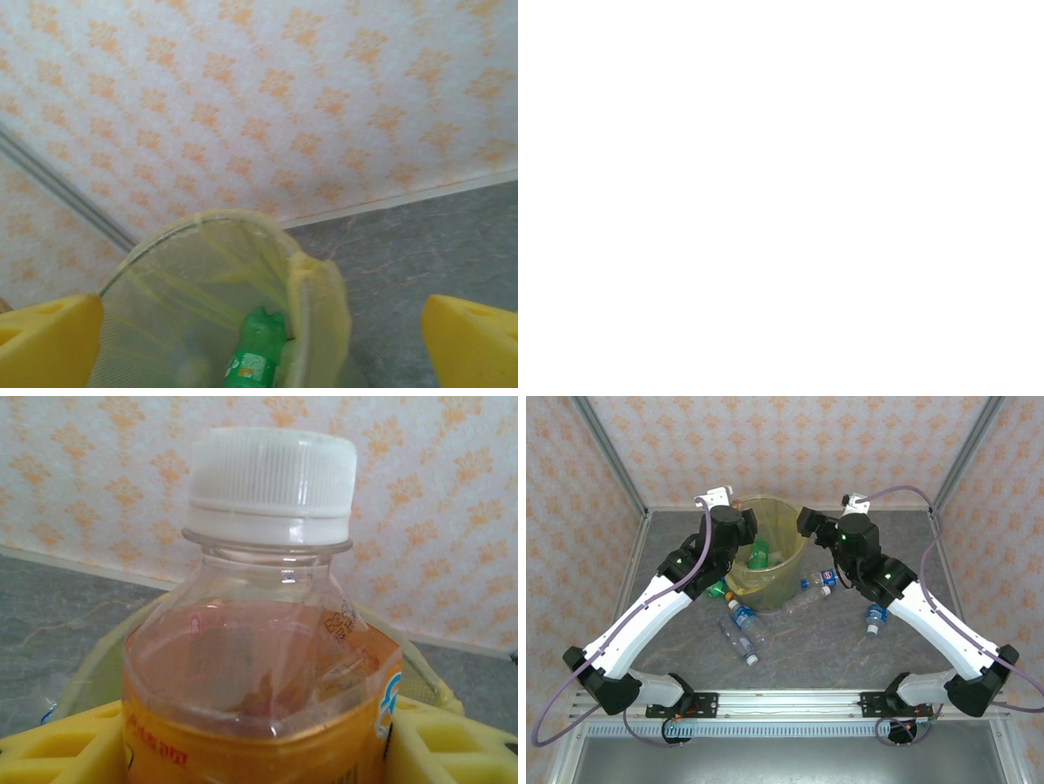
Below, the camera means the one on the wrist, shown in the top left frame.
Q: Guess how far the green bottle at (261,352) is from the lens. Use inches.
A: 14.9 inches
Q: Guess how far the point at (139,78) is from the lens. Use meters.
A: 0.536 meters
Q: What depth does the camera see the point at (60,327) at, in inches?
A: 2.9 inches
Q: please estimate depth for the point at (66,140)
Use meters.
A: 0.662 meters
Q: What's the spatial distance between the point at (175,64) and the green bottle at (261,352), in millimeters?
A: 442 millimeters
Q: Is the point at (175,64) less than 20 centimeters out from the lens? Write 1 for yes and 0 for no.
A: 0
